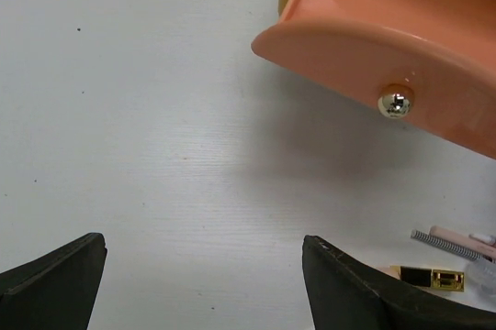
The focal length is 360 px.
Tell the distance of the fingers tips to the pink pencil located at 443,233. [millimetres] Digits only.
393
